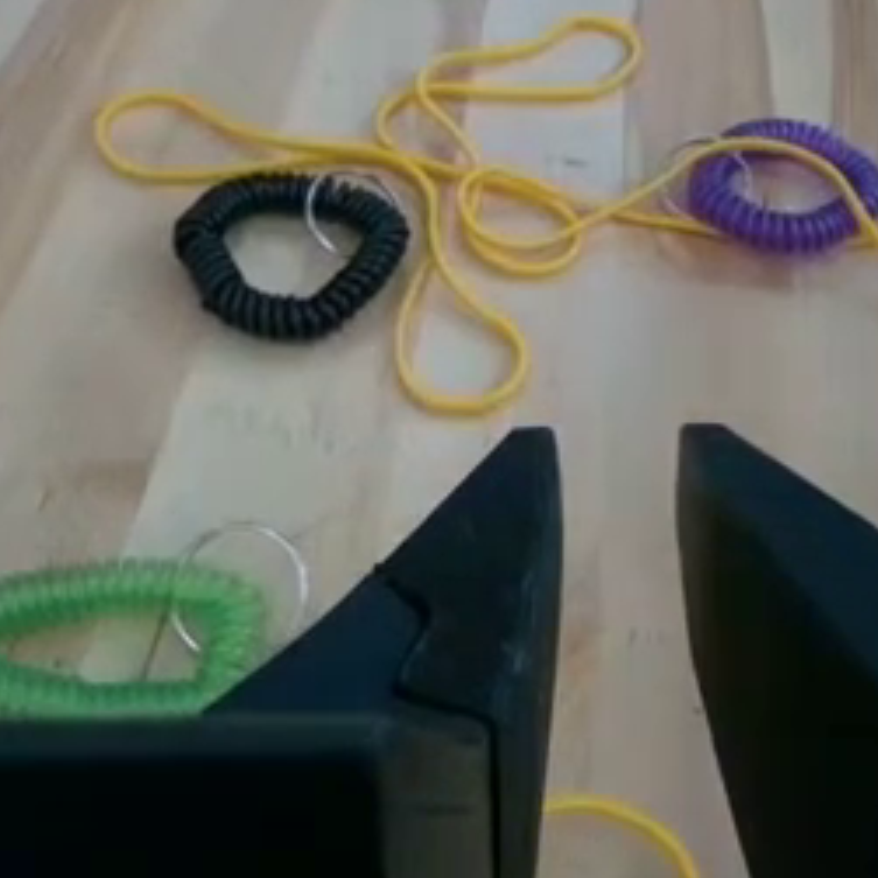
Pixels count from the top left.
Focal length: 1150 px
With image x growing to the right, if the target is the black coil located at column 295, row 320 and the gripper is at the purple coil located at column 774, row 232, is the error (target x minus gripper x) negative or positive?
negative
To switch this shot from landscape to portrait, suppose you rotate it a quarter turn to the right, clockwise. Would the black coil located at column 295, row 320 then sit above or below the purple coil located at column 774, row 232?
above
